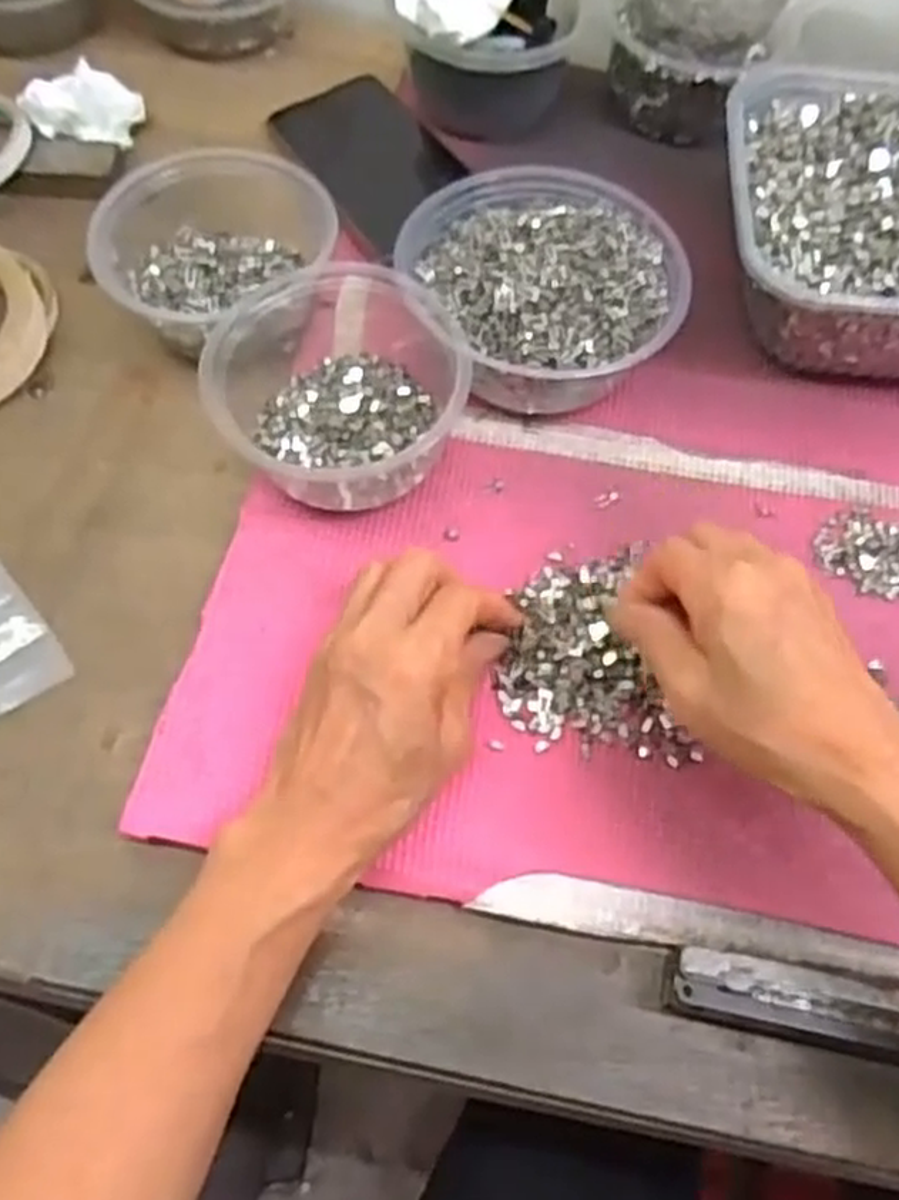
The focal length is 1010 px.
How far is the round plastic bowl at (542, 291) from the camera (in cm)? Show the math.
Opposite edges: (392, 264), (689, 264)
True size: about 14.9 cm
Size in pixels = 689 - 392 = 297 px
Distance = focal length * true size / size in pixels = 1010 * 14.9 / 297 = 50.7 cm
